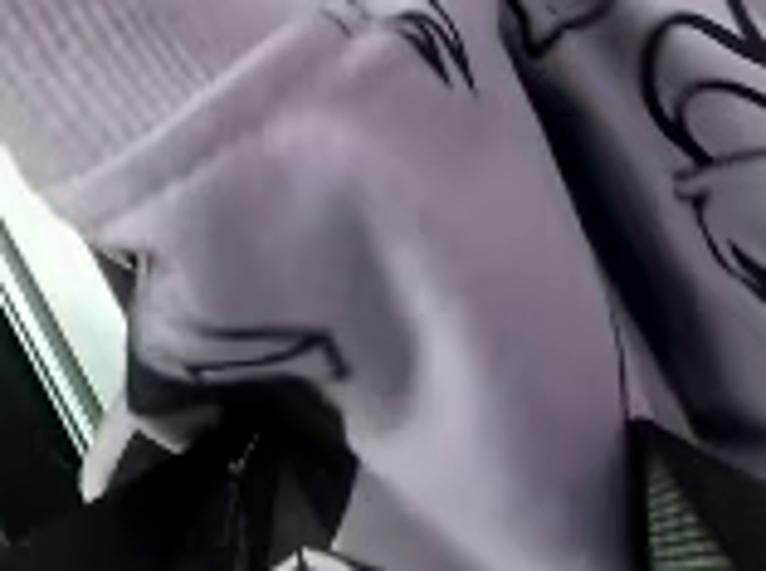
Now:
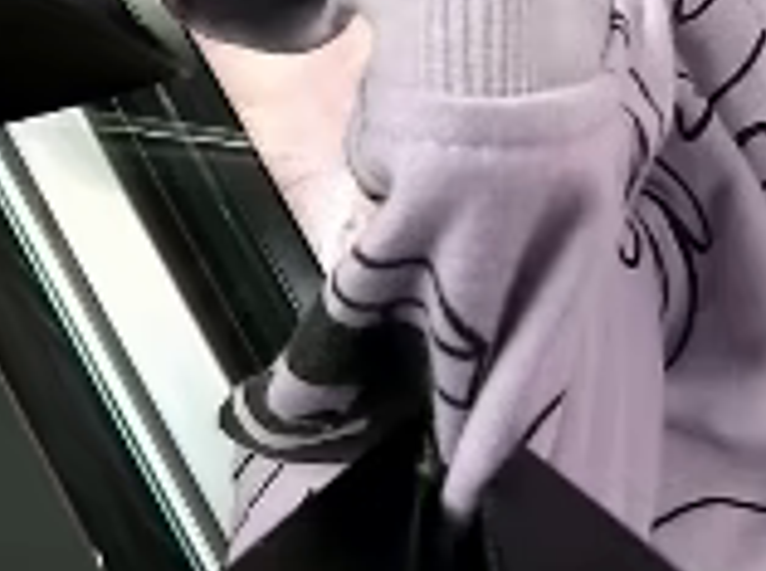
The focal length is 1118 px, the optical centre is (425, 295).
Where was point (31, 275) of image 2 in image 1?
out of view
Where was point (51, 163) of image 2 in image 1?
out of view
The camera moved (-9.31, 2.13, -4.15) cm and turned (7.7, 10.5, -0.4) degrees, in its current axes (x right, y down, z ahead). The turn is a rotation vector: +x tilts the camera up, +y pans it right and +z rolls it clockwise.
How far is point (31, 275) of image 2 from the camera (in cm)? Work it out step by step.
Same point in image 1: out of view, so can't triangulate
Depth by eye ~ 37.9 cm
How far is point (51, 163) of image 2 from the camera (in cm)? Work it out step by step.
Same point in image 1: out of view, so can't triangulate
Depth by eye ~ 37.7 cm
